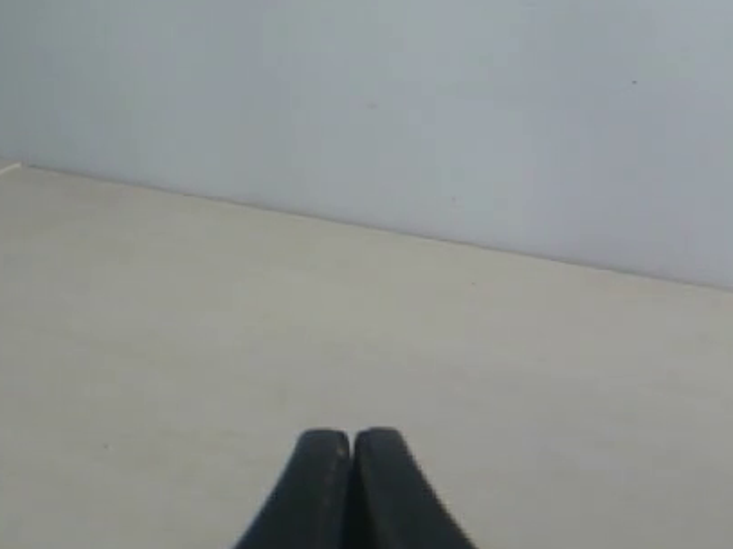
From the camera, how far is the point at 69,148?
1.051 m

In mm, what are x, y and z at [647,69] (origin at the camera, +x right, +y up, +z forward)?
(216, 158, 687)

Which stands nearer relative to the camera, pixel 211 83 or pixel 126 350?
pixel 126 350

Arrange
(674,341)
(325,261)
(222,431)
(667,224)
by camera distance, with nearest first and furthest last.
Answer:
(222,431)
(674,341)
(667,224)
(325,261)

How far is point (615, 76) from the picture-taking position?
701 millimetres

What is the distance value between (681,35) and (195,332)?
0.439 m

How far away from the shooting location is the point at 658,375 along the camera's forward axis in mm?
636

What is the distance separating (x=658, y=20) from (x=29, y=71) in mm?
704

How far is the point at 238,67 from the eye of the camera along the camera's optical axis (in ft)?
2.862

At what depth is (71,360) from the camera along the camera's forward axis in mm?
692

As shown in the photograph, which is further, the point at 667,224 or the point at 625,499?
the point at 667,224

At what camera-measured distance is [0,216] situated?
3.123 feet

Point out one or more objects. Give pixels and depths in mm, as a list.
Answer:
- beige table (44,391): 656 mm

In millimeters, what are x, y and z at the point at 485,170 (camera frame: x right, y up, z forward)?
(107, 94, 795)

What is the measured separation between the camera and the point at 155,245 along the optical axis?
87.0 cm

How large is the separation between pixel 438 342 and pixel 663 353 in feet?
0.538

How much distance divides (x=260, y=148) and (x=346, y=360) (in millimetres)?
321

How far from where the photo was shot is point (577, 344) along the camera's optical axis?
0.677m
